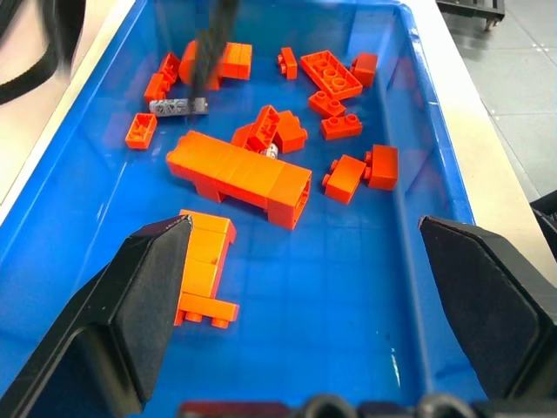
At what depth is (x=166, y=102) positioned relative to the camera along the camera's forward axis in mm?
270

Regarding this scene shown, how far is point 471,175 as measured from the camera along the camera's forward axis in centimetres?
25.8

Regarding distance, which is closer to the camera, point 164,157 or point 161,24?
point 164,157

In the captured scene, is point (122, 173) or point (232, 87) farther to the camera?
point (232, 87)

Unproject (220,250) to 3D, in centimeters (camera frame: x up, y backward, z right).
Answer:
(-2.2, -19.0, -3.1)

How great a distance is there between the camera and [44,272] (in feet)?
0.586

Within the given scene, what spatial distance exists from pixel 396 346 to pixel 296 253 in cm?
7.6

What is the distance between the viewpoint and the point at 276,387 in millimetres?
173

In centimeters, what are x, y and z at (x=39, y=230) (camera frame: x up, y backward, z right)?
(-1.1, -17.4, -12.1)

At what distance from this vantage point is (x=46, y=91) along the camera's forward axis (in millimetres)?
298

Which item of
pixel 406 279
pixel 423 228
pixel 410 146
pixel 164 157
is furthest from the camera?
pixel 164 157

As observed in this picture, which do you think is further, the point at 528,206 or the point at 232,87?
the point at 232,87

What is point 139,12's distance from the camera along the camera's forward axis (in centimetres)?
27.1

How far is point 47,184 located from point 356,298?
0.178m

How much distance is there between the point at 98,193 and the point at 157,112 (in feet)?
0.281

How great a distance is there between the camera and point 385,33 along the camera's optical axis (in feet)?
1.000

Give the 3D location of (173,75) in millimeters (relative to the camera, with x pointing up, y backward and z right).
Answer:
(118, -301, -91)

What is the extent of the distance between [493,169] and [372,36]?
15.7 centimetres

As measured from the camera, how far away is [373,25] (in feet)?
0.998

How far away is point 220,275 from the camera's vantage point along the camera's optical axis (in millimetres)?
198

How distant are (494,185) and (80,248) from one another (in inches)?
11.34

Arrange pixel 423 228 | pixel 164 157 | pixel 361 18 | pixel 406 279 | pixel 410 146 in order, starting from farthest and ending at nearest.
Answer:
pixel 361 18 > pixel 164 157 > pixel 410 146 > pixel 406 279 > pixel 423 228

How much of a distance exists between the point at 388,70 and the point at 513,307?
10.47 inches
